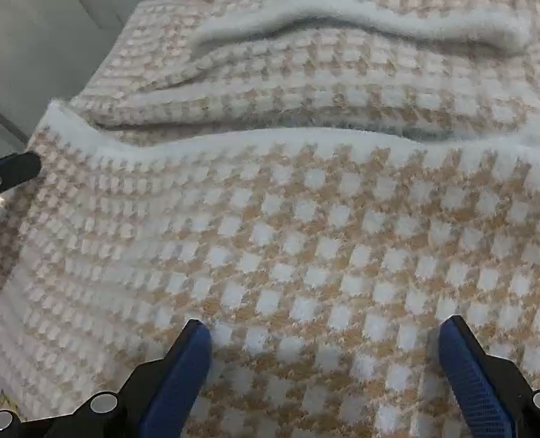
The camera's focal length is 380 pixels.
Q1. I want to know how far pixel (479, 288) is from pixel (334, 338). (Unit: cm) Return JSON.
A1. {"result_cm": 4.8}

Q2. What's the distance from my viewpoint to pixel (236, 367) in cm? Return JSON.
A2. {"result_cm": 12.0}

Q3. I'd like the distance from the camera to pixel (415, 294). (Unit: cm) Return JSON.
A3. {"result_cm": 11.3}

